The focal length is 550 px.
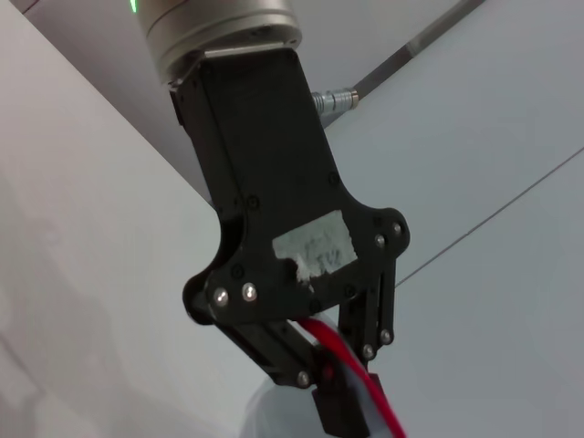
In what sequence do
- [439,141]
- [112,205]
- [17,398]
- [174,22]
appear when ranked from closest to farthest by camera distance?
[174,22]
[17,398]
[112,205]
[439,141]

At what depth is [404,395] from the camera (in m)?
0.550

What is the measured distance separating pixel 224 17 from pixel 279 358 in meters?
0.123

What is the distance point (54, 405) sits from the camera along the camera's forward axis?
347mm

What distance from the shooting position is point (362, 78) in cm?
75.2

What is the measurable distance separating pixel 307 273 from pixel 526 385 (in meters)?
0.371

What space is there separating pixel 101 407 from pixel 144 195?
228 mm

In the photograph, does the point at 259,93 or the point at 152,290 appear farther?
the point at 152,290

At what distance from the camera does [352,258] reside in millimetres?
213

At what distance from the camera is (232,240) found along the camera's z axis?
206 millimetres

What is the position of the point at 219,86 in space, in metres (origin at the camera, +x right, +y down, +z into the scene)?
(-0.027, -0.047, 0.193)

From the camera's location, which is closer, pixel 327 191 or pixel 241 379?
pixel 327 191

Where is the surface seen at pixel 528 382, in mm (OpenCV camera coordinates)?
(204, 144, 494)

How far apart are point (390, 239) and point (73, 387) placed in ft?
0.831

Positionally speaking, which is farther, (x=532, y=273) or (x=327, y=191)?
(x=532, y=273)

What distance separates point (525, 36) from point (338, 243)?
0.578 meters

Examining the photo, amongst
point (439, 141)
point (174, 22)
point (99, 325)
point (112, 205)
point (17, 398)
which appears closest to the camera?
point (174, 22)

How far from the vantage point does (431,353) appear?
0.553 meters

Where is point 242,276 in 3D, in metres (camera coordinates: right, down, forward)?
(-0.020, 0.020, 0.196)

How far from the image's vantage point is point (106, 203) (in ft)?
1.621

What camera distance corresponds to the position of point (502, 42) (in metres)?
0.686

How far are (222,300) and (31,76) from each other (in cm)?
43.1

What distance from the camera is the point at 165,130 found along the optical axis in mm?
745
